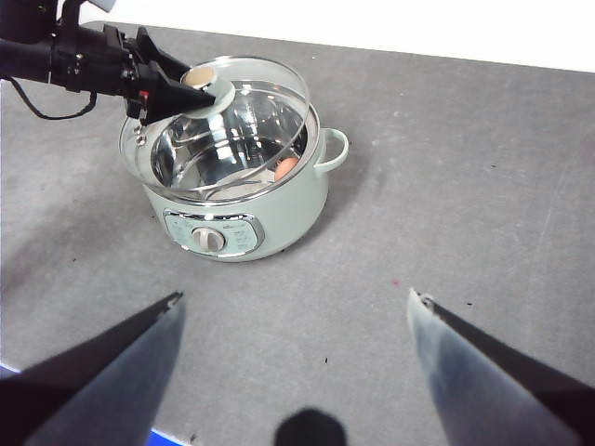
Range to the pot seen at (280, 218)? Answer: 50.5 cm
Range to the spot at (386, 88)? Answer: 77.6 cm
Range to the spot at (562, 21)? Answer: 70.5 cm
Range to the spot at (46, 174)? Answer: 71.0 cm
